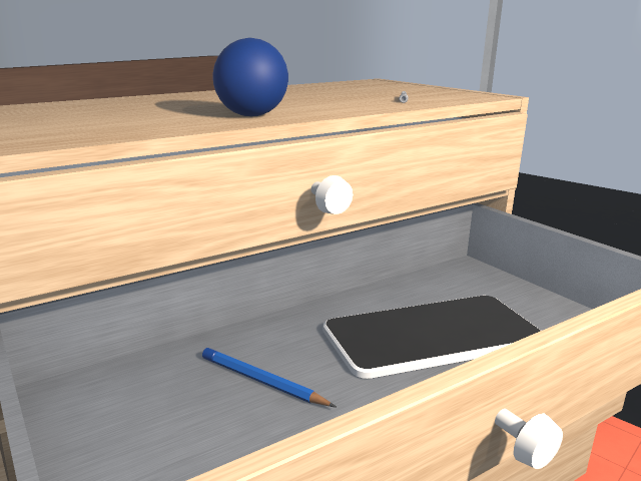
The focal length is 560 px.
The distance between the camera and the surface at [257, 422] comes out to 34.9 centimetres.
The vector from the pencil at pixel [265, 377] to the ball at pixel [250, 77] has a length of 20.8 centimetres.
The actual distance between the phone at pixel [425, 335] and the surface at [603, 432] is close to 31.9 centimetres.
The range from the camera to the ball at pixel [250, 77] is 39.4 centimetres.
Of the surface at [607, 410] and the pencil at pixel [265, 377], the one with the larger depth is the surface at [607, 410].
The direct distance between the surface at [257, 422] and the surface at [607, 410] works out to 31.5 centimetres.
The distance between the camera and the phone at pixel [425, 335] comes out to 43.7 centimetres.
